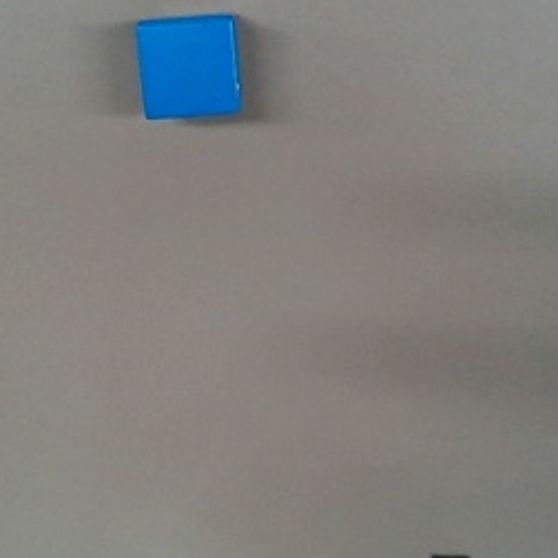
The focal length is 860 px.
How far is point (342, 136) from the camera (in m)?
0.489
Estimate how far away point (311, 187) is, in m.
0.499
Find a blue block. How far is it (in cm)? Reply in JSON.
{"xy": [189, 65], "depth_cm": 43.3}
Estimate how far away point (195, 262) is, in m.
0.514
